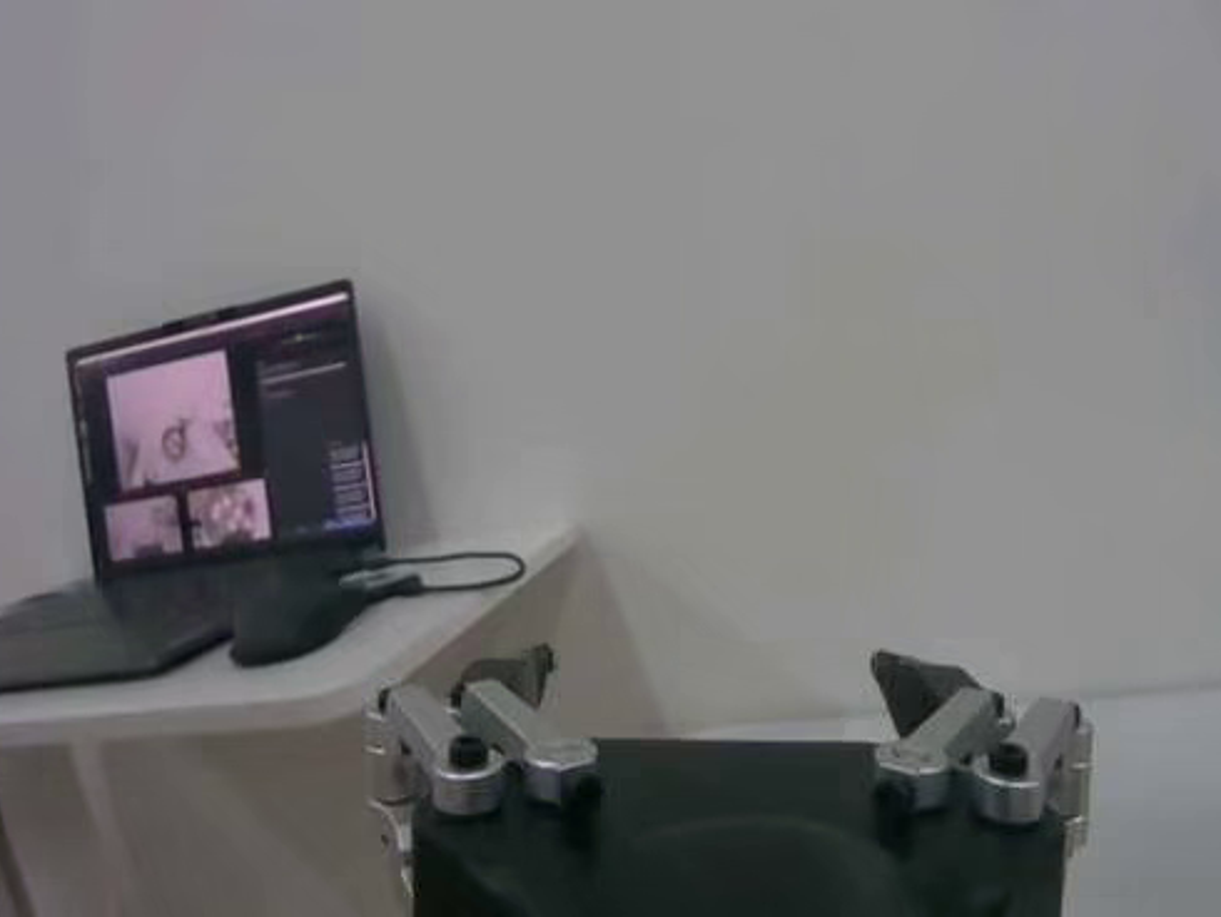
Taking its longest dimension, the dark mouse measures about 93 millimetres.
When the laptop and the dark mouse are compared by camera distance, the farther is the laptop.
